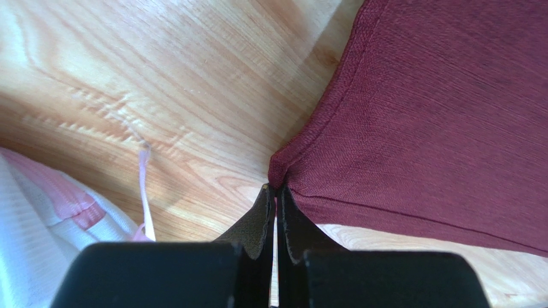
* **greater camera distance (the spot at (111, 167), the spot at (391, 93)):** the spot at (111, 167)
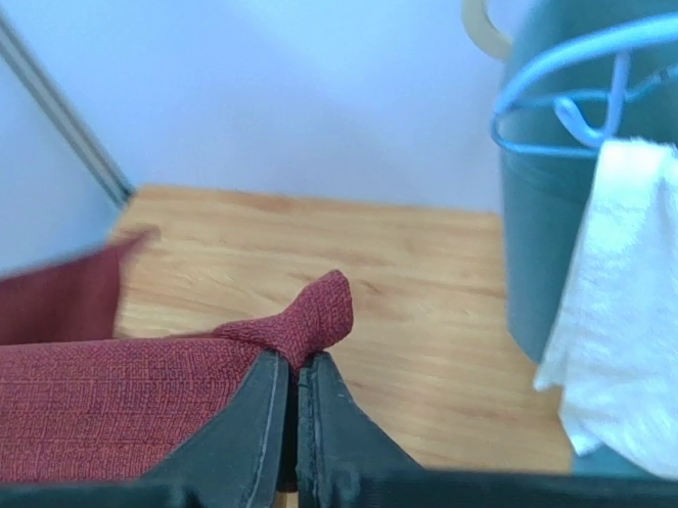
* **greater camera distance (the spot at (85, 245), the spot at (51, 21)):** the spot at (85, 245)
